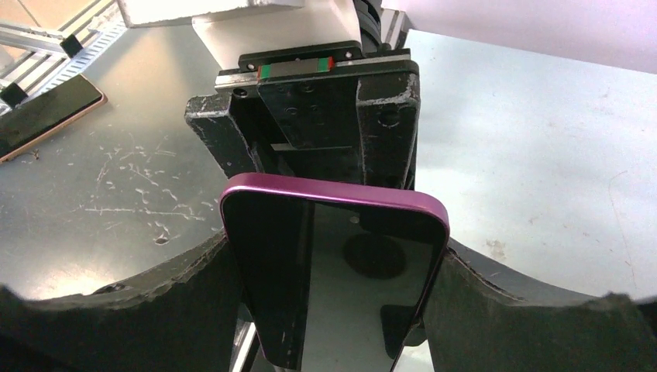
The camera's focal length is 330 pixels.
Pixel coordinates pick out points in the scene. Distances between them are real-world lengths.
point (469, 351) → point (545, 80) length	59 centimetres.
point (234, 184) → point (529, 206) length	41 centimetres.
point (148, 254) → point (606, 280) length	50 centimetres.
